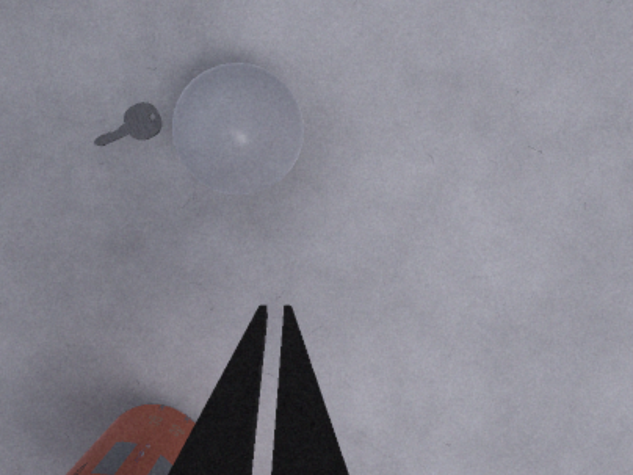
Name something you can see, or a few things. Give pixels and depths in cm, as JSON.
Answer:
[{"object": "key", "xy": [135, 124], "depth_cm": 32.3}]

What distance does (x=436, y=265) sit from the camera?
1.072 feet

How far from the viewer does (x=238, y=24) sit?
316mm

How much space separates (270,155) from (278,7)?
0.101 metres

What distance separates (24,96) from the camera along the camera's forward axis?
0.328m

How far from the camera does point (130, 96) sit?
32.5 cm

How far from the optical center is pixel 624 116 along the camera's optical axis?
0.310m

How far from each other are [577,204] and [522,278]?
0.166ft

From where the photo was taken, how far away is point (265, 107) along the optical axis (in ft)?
0.858

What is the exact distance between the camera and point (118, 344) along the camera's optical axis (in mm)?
344

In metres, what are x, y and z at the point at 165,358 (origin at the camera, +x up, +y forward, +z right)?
(-0.073, 0.344, -0.091)

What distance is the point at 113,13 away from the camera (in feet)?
1.047

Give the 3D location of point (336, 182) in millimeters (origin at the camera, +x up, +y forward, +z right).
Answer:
(31, 324, 11)
